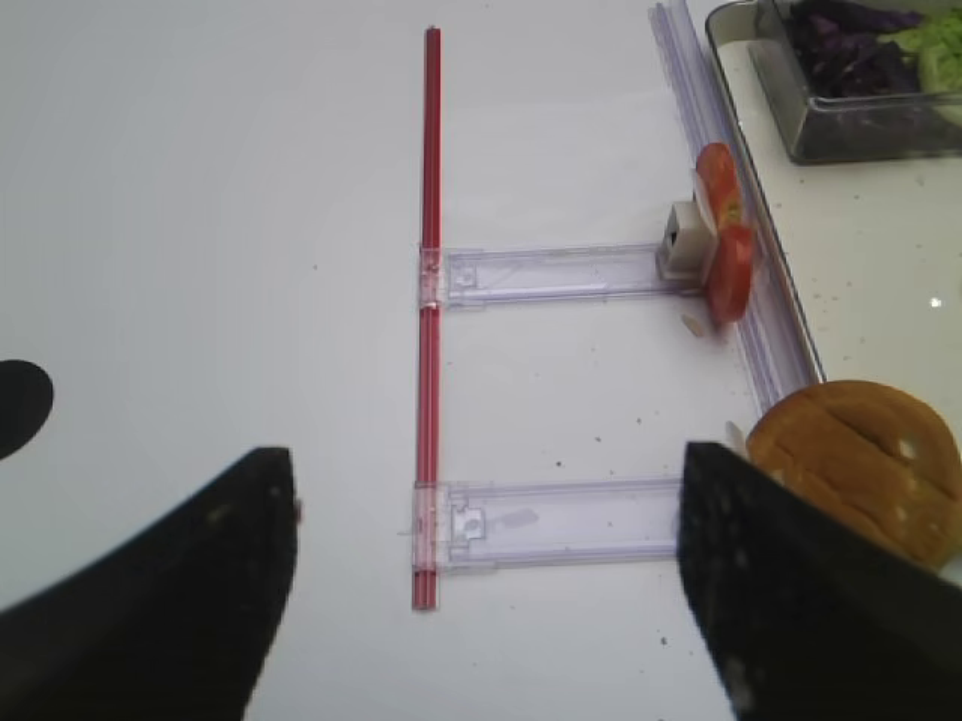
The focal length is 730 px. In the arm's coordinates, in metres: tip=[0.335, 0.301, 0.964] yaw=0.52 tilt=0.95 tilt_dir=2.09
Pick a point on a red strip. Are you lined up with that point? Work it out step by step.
Red strip: pixel (429, 367)
Going straight down, the gripper lands at: (488, 677)
Gap right in the picture ~ -0.026 m
Gap up in the picture ~ 0.135 m
Picture right, in the arm's axes = (cos(yaw), sin(yaw)) = (cos(0.52), sin(0.52)) = (0.868, 0.497)
Picture up, in the arm's axes = (-sin(yaw), cos(yaw)) = (-0.497, 0.868)
Move = gap right * picture right + gap up * picture up = -0.026 * (0.868, 0.497) + 0.135 * (-0.497, 0.868) = (-0.090, 0.104) m
Target = tip + move = (0.335, 0.301) + (-0.090, 0.104) = (0.245, 0.405) m
Length of the move = sqrt((-0.090)**2 + 0.104**2) = 0.138 m
Lined up (within 0.02 m)? 0.138 >= 0.02, so no
